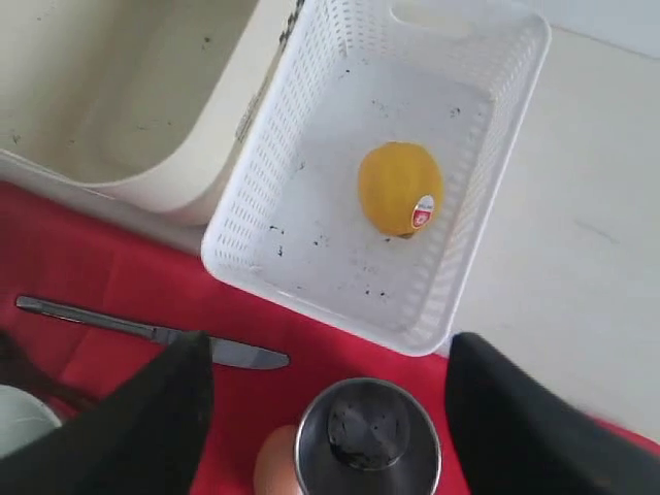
If the red cloth at pixel (60, 255) were pushed directly away from the centre of the photo, which way would it move in the image, right or left?
A. left
B. right
Answer: A. left
Would the white basket at pixel (436, 74) have to move rightward in the picture to reach its centre?
A. yes
B. no
Answer: B. no
